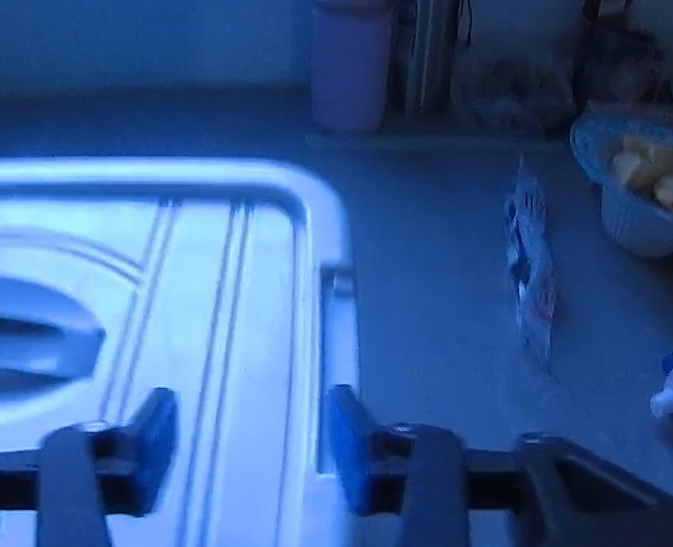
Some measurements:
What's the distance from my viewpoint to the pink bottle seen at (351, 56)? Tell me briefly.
Looks like 0.572 meters.

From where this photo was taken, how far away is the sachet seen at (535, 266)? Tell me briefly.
Depth: 0.466 meters.

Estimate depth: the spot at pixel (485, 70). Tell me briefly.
Close to 0.654 meters.

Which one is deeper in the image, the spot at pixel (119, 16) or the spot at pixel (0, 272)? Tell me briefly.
The spot at pixel (119, 16) is more distant.

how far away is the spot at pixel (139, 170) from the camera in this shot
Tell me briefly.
Approximately 0.276 meters.

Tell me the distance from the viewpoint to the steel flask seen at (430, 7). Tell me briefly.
Somewhere near 0.581 meters.

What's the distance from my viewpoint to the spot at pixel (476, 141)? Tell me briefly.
I'd say 0.636 meters.

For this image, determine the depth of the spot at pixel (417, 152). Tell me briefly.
0.622 meters.

